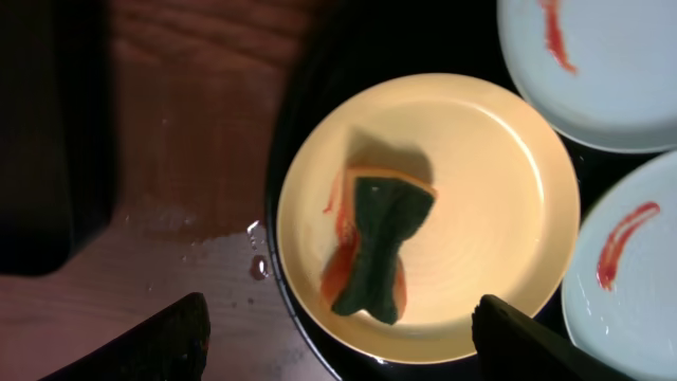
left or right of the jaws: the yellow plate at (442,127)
right
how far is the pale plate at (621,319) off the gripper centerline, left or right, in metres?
0.199 metres right
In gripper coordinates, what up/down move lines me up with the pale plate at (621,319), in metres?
0.115 metres down
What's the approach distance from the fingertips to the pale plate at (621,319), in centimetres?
10.6 centimetres
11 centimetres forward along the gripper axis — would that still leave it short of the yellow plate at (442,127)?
yes
